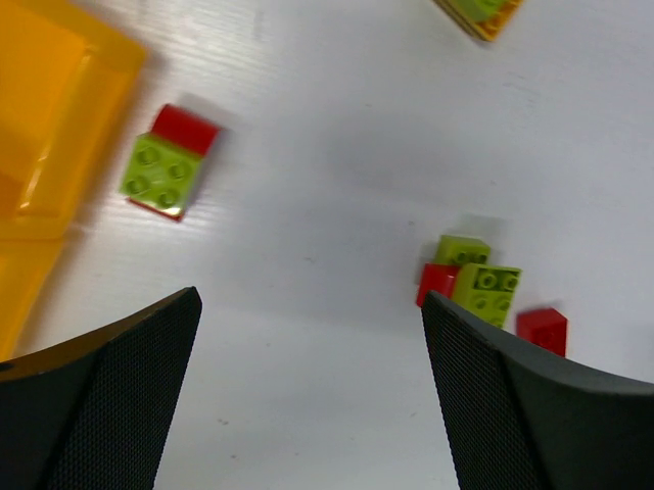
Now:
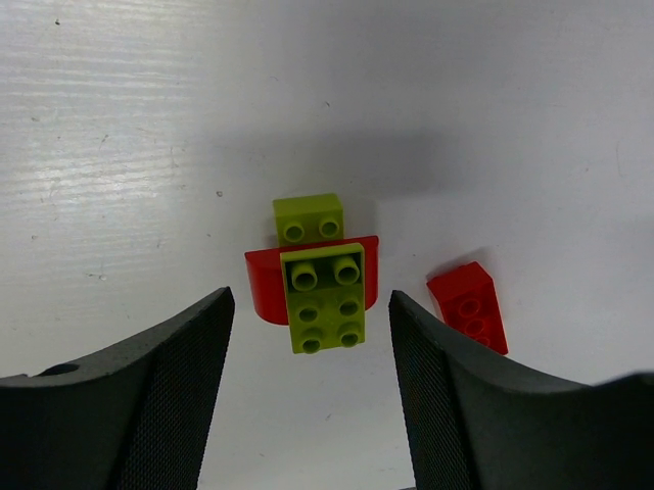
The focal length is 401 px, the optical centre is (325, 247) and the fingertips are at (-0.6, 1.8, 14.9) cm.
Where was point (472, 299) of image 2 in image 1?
[549, 331]
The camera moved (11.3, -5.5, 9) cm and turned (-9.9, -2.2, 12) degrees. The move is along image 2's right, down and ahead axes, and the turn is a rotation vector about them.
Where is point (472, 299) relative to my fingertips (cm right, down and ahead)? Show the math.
In image 1: (549, 331)
Lens distortion: small
With the camera's turn undone = (549, 331) rotated by (9.9, 2.2, -12) degrees = (573, 212)
Shift in x = 573 - 472 = 101 px
Pixels from centre = 573 - 325 = 248 px
Depth = (focal length × move right - pixels from centre × move ahead) / shift = (401 × 11.3 - 248 × 9) / 101 = (4531.3 - 2232) / 101 = 2299.3 / 101 = 22.8 cm
Right of the camera = (x - centre x) × depth / focal length = (472 - 325) × 22.8 / 401 = 8.4 cm
Down from the camera = (y - centre y) × depth / focal length = (299 - 247) × 22.8 / 401 = 3.0 cm
From the fingertips = (right, down, depth) - fingertips = (8.4, 3.0, 22.8) - (-0.6, 1.8, 14.9) = (9.0, 1.2, 7.9) cm
Between the fingers? no
